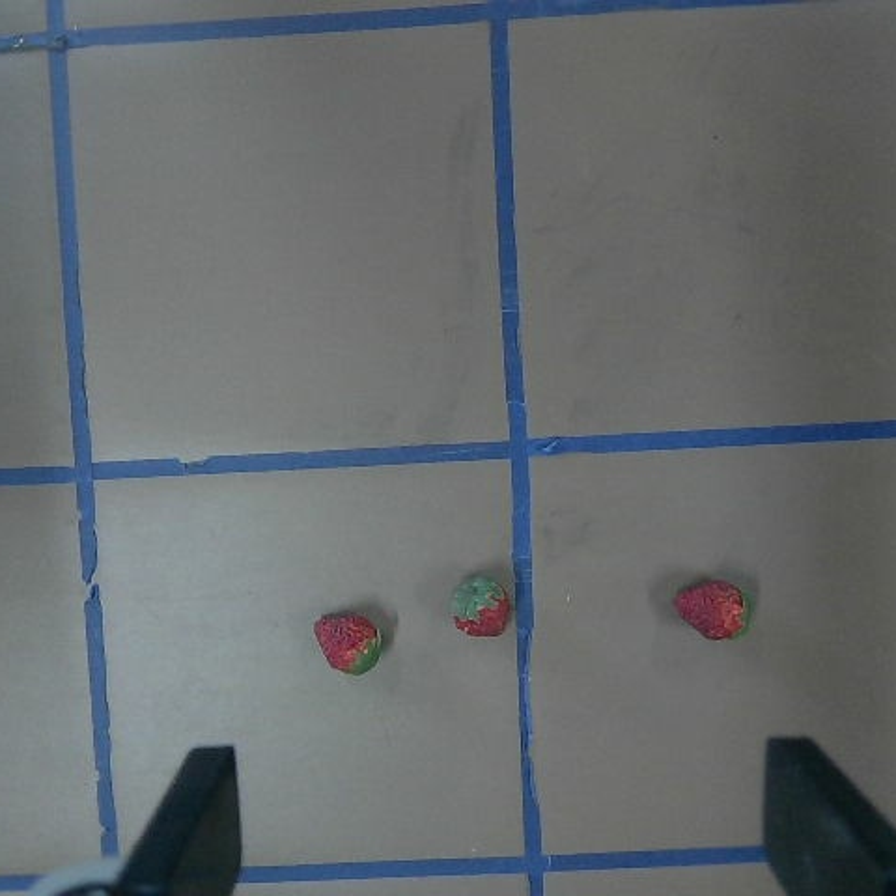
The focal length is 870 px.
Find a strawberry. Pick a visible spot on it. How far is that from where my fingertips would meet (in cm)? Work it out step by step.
Where the fingertips would meet: at (495, 763), depth ≈ 16.0 cm
Strawberry: at (478, 598), depth ≈ 46.3 cm
Forward = object depth - fingertip depth = 46.3 - 16.0 = 30.3 cm
Right of the fingertips ≈ 1.4 cm
Down from the fingertips ≈ 2.1 cm
Straight-line distance = sqrt(forward^2 + right^2 + down^2) = sqrt(30.3^2 + 1.4^2 + 2.1^2) = 30.4 cm
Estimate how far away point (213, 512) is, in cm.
48.8
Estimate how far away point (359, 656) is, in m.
0.466
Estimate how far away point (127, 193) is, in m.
0.478
